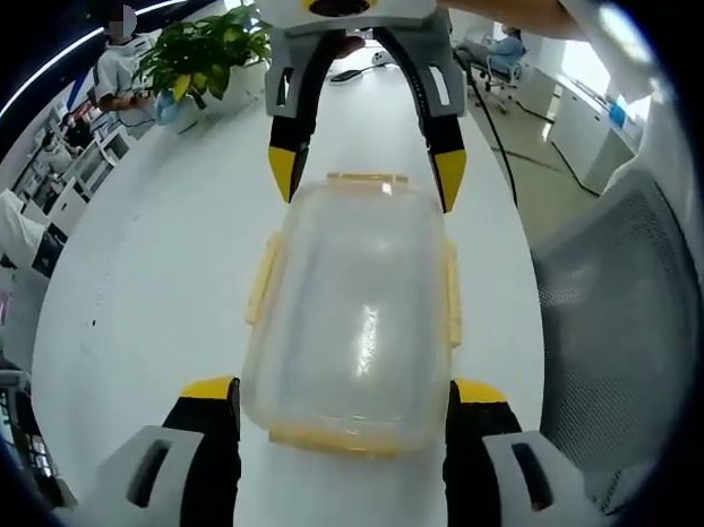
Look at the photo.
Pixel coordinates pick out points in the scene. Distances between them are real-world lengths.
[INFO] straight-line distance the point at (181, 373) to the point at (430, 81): 0.302 meters.
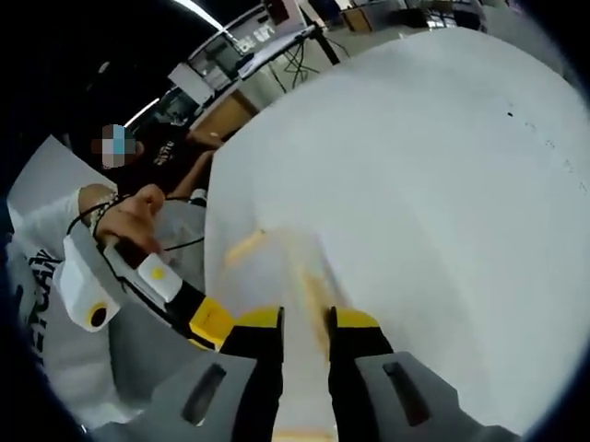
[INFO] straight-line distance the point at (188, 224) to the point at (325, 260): 0.335 meters.
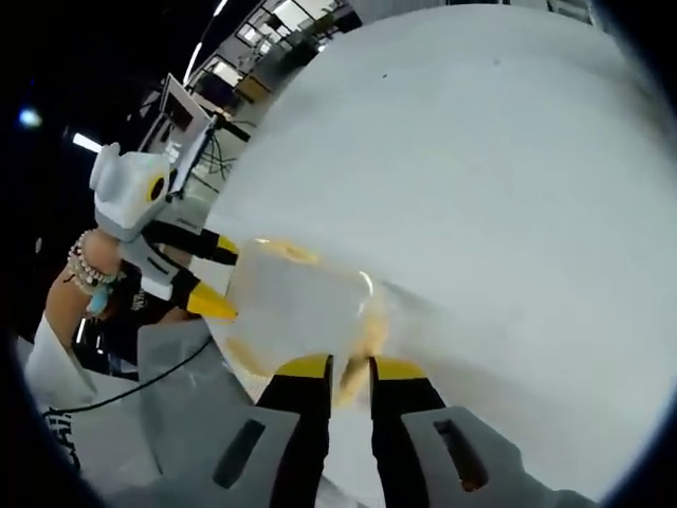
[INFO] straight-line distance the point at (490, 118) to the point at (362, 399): 0.327 meters.
